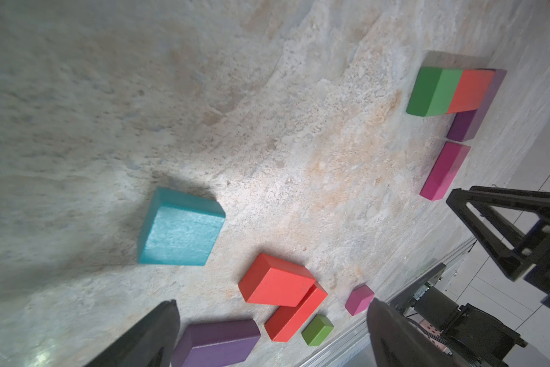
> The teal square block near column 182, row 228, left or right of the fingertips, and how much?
1.6in to the left.
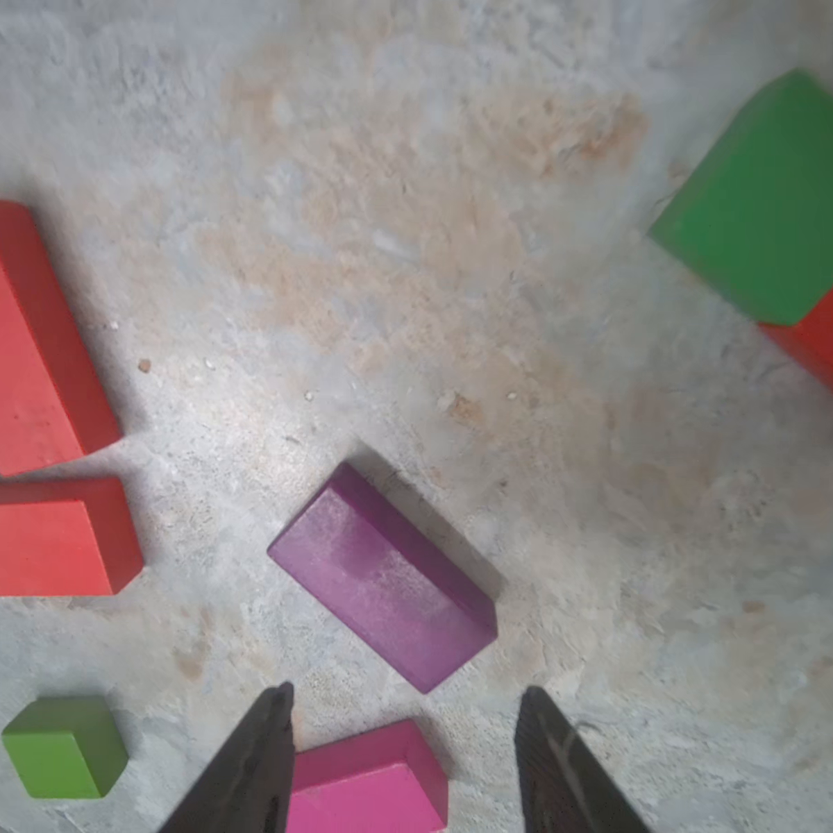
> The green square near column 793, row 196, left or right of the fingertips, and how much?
2.8in to the right.
